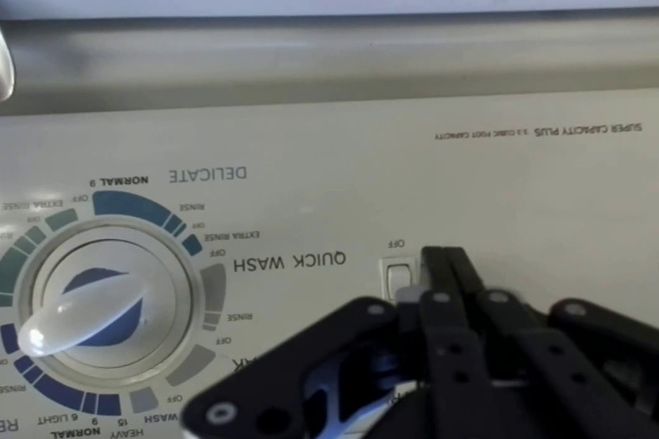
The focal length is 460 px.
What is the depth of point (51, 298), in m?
0.19
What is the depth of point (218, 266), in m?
0.19
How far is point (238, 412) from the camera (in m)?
0.09
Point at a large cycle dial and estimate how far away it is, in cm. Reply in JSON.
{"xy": [101, 284], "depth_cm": 16.2}
